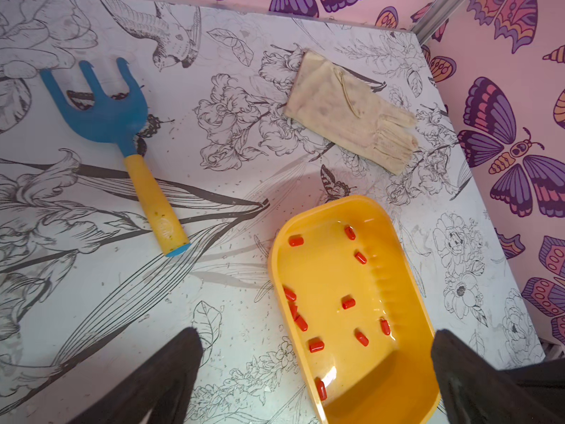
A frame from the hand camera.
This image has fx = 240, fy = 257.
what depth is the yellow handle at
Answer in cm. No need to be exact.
About 23 centimeters from the camera.
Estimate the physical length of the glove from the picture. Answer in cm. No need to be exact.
Around 24 centimeters, longest side.
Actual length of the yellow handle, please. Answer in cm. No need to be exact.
I'd put the yellow handle at 10 centimeters.
